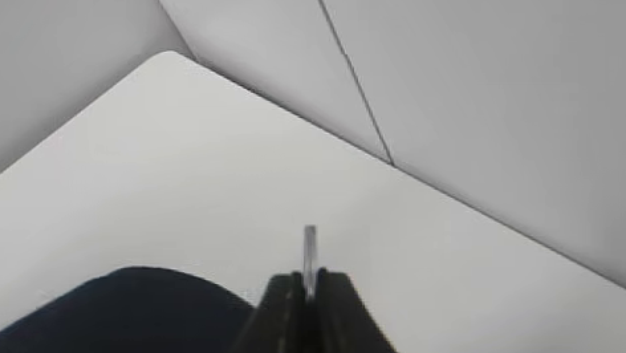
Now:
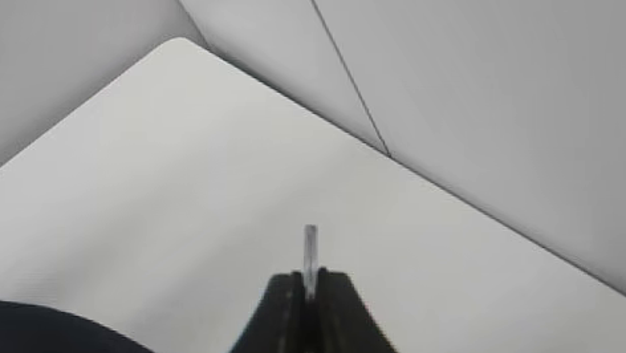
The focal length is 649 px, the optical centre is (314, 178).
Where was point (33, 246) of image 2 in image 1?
[33, 259]
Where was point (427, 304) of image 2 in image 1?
[441, 304]
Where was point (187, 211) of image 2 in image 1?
[192, 222]
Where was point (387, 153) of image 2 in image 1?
[390, 161]
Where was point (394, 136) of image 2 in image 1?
[398, 145]
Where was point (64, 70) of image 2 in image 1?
[52, 84]
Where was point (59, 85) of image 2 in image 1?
[47, 99]
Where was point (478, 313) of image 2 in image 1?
[490, 311]
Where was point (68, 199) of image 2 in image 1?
[65, 212]
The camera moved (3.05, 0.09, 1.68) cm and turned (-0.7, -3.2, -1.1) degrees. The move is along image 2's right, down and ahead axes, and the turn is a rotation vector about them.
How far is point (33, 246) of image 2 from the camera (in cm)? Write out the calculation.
Match in image 1: (33, 259)
Lens distortion: small
Without the rotation = (33, 259) rotated by (0.7, 3.2, 1.1) degrees = (74, 244)
Shift in x = 74 − 33 = 41 px
Pixels from centre = 74 − 314 = -240 px
Depth = (focal length × move right − pixels from centre × move ahead) / shift = (649 × 3.05 − (-240) × 1.68) / 41 = (1979.45 − (-403.2)) / 41 = 2382.65 / 41 = 58.1 cm
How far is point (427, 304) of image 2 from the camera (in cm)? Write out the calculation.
Match in image 1: (441, 304)
Lens distortion: small
Without the rotation = (441, 304) rotated by (0.7, 3.2, 1.1) degrees = (476, 300)
Shift in x = 476 − 427 = 49 px
Pixels from centre = 476 − 314 = 162 px
Depth = (focal length × move right − pixels from centre × move ahead) / shift = (649 × 3.05 − 162 × 1.68) / 49 = (1979.45 − 272.16) / 49 = 1707.29 / 49 = 34.8 cm
